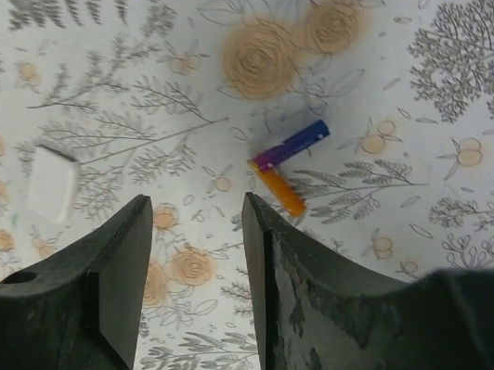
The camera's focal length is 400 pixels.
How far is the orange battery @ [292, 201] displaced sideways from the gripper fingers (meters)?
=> Around 0.054 m to the right.
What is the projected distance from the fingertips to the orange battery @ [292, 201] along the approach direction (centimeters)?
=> 4.6 cm more.
